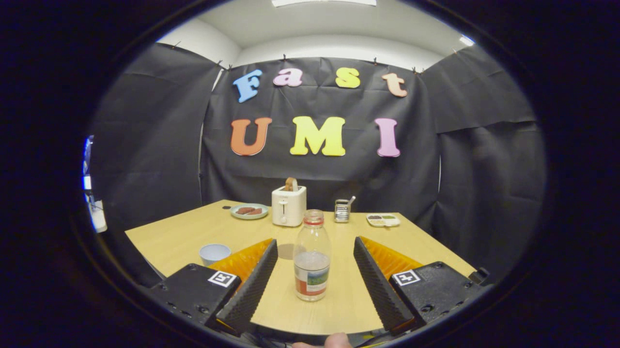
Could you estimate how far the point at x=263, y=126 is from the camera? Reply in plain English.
I'd estimate 102.1cm.
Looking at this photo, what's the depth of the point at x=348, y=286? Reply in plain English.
Close to 28.3cm.
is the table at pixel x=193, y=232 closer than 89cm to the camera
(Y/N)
Y
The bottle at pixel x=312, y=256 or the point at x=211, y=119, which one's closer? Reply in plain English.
Pretty sure it's the bottle at pixel x=312, y=256.
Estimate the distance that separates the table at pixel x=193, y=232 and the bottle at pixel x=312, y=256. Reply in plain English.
It comes to 55.3cm.
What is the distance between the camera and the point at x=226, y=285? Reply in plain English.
It's roughly 5.9cm from the lens.
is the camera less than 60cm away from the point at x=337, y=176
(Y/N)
N
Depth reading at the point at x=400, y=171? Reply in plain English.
The camera is 90.5cm from the point at x=400, y=171.
